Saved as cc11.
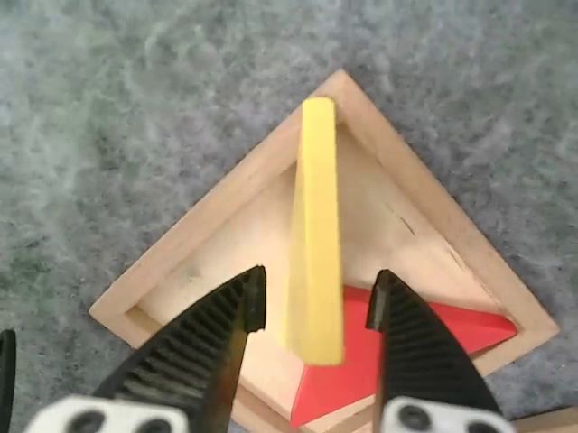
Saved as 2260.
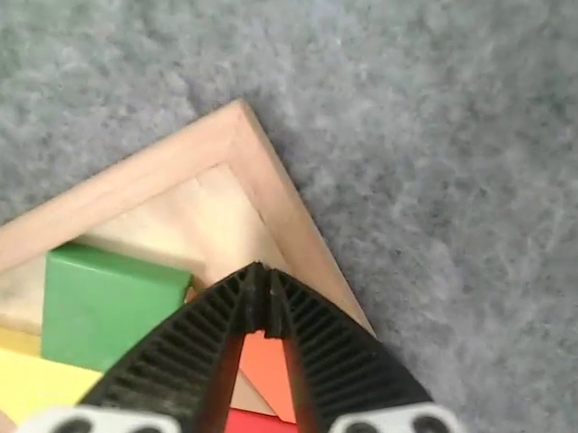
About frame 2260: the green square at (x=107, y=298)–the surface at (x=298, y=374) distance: 6 cm
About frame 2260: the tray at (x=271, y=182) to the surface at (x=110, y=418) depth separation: 3 cm
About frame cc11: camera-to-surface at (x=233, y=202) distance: 13 cm
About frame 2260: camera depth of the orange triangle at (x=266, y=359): 12 cm
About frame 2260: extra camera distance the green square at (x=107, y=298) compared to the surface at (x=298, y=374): 2 cm
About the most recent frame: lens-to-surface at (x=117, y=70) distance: 10 cm
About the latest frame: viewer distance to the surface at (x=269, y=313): 11 cm
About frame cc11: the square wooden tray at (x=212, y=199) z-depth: 13 cm
